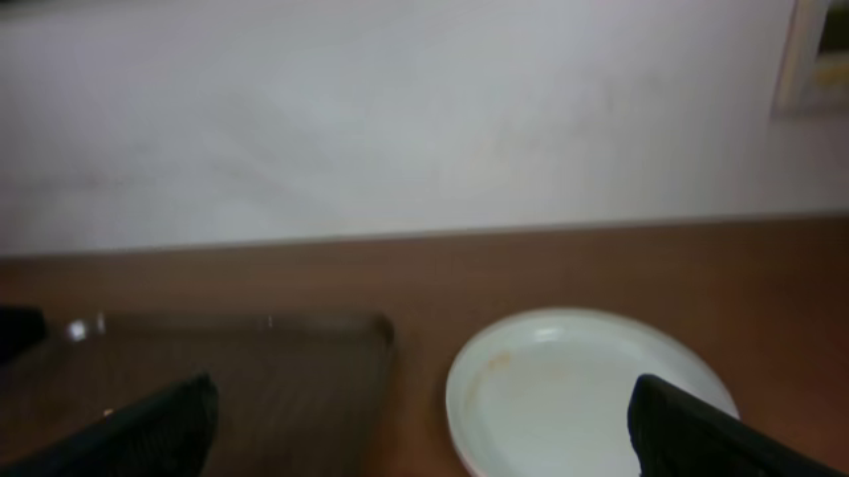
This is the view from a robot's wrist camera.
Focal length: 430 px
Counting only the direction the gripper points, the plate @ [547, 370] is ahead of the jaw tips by 20 centimeters.
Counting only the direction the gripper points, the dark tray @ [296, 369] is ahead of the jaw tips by 24 centimeters.
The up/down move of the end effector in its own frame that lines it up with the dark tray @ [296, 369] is 21 centimeters down.
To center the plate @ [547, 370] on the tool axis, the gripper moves 10 centimeters to the right and 17 centimeters down.
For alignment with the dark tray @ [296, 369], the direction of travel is left.
